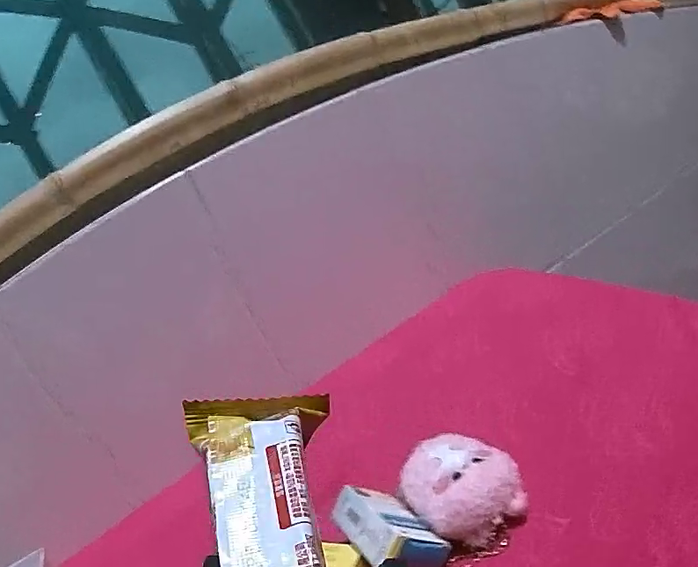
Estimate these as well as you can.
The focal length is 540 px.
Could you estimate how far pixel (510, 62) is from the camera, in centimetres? 63.6 cm.
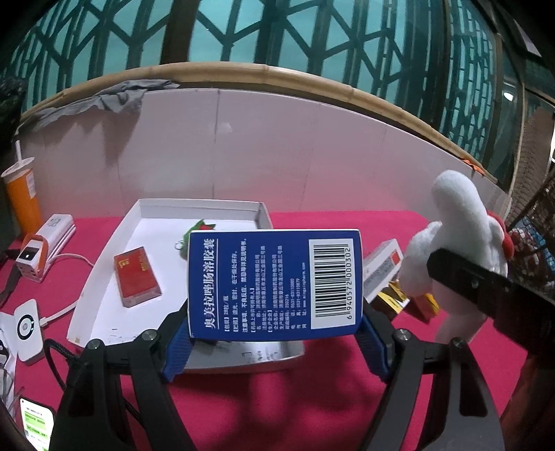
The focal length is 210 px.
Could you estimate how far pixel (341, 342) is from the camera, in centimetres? 23.0 cm.
